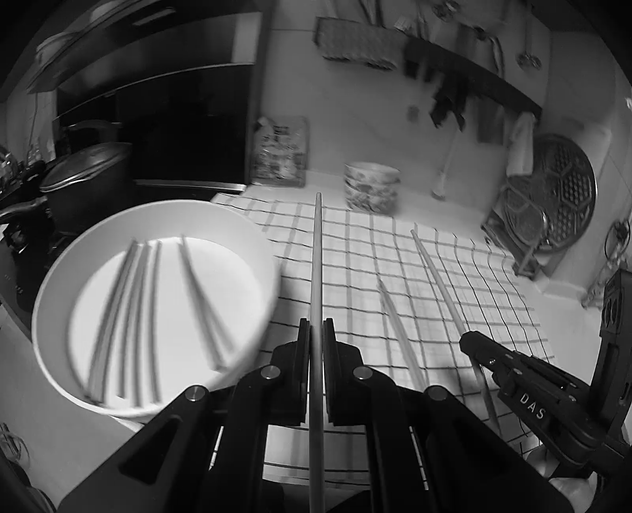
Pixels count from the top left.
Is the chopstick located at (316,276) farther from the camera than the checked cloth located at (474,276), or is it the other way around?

The checked cloth

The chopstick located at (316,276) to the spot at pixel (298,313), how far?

About 14.5 cm

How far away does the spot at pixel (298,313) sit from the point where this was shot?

About 28.4 cm

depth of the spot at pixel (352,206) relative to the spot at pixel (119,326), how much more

About 31.1 cm

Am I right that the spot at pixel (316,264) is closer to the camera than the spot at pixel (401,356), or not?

Yes

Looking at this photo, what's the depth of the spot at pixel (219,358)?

About 19.7 cm

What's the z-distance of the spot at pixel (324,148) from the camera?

About 53.6 cm

